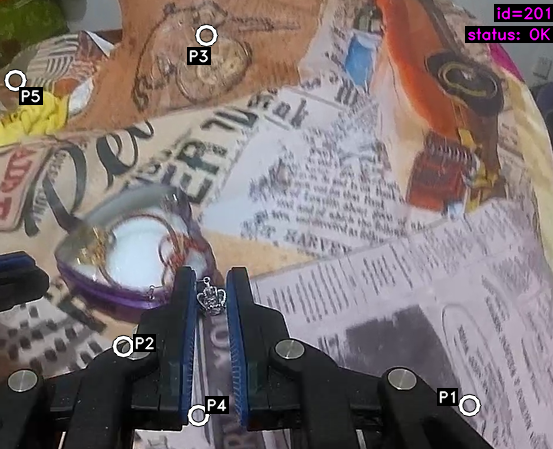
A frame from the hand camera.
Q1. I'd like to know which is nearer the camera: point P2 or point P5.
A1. point P2

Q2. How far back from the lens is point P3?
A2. approx. 549 millimeters

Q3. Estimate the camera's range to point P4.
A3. approx. 171 millimeters

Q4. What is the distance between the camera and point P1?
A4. approx. 168 millimeters

